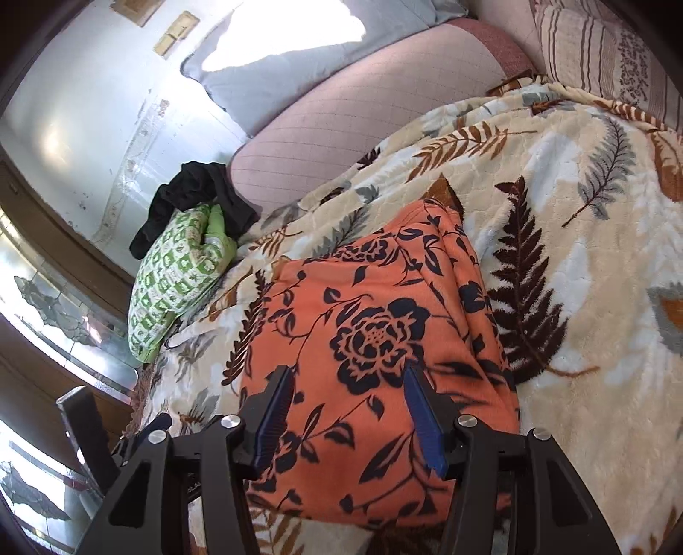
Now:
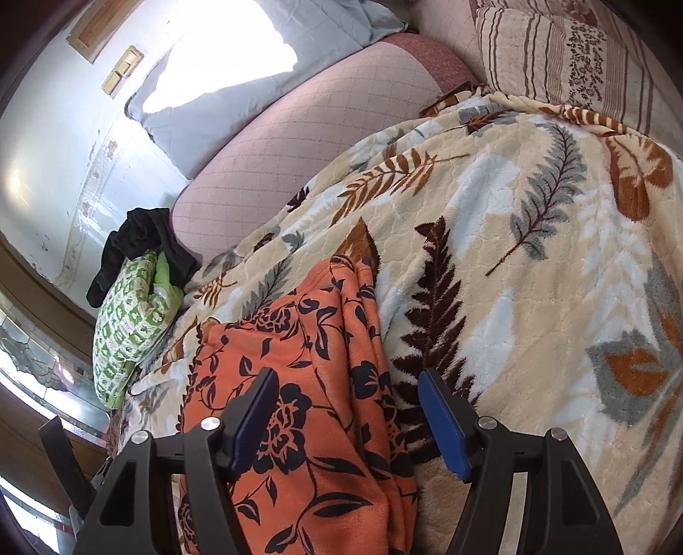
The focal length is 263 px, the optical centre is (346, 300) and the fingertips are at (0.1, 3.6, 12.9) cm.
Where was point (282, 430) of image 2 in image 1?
[396, 345]
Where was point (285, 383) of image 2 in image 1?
[394, 299]
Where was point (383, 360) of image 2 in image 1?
[483, 286]
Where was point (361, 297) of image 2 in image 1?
[458, 232]
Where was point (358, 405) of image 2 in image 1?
[470, 319]
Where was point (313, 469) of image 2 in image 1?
[433, 376]
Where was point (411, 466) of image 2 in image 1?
[513, 383]
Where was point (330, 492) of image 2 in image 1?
[451, 392]
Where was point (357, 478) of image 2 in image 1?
[476, 381]
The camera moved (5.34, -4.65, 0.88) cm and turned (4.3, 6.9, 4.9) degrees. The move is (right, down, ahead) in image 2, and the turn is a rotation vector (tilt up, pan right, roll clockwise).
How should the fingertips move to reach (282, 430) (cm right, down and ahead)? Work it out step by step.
Same point in image 1: (396, 345)
Lens distortion: too large to triangulate
Depth ~ 14.9 cm
Right of the camera ~ -4.1 cm
Down from the camera ~ 8.3 cm
Offset = (right, down, depth) - fingertips = (-4.1, 8.3, 14.9) - (0.1, 3.6, 12.9) = (-4.2, 4.7, 2.0) cm
Between the fingers? no
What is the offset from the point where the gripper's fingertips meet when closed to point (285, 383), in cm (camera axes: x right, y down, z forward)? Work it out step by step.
Same point in image 1: (394, 299)
Lens distortion: small
With the camera's turn undone = (394, 299) rotated by (-4.3, -6.9, -4.9) degrees = (362, 316)
Shift in x = 362 - 285 = 77 px
Pixels from centre = 362 - 346 = 16 px
Depth = (focal length * move right - pixels from centre * move ahead) / shift = (263 * 5.34 - 16 * 0.88) / 77 = (1404.42 - 14.08) / 77 = 1390.34 / 77 = 18.1 cm
Right of the camera ~ -4.4 cm
Down from the camera ~ 6.1 cm
Offset = (right, down, depth) - fingertips = (-4.4, 6.1, 18.1) - (0.1, 3.6, 12.9) = (-4.5, 2.5, 5.2) cm
Between the fingers? no
